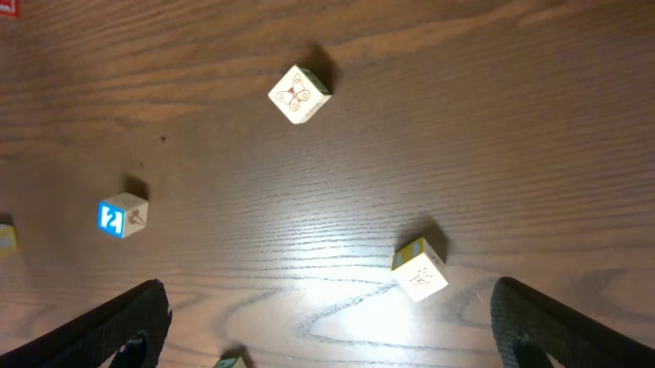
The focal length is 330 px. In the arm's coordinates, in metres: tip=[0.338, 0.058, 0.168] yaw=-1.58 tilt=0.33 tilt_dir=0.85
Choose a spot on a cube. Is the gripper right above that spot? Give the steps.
Cube: at (299, 95)
Spot straight below the gripper: (382, 179)
Error right in the image: about -0.057 m
Error up in the image: about 0.064 m
Image right, in the arm's axes = (cos(yaw), sin(yaw)) = (cos(-1.58), sin(-1.58)) = (-0.009, -1.000)
Image up, in the arm's axes = (-sin(yaw), cos(yaw)) = (1.000, -0.009)
Move = error right * image right + error up * image up = -0.057 * (-0.009, -1.000) + 0.064 * (1.000, -0.009) = (0.065, 0.056) m
New position = tip + move = (0.338, 0.058) + (0.065, 0.056) = (0.403, 0.114) m
Length of the move = sqrt(0.065^2 + 0.056^2) = 0.086 m
Lined up (within 0.02 m)? 0.086 >= 0.02, so no
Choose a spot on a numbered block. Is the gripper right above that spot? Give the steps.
Numbered block: at (124, 209)
Spot straight below the gripper: (382, 179)
Error right in the image: about -0.231 m
Error up in the image: about -0.035 m
Image right, in the arm's axes = (cos(yaw), sin(yaw)) = (cos(-1.58), sin(-1.58)) = (-0.009, -1.000)
Image up, in the arm's axes = (-sin(yaw), cos(yaw)) = (1.000, -0.009)
Move = error right * image right + error up * image up = -0.231 * (-0.009, -1.000) + (-0.035) * (1.000, -0.009) = (-0.033, 0.231) m
New position = tip + move = (0.338, 0.058) + (-0.033, 0.231) = (0.305, 0.289) m
Length of the move = sqrt((-0.033)^2 + 0.231^2) = 0.233 m
Lined up (within 0.02 m)? 0.233 >= 0.02, so no
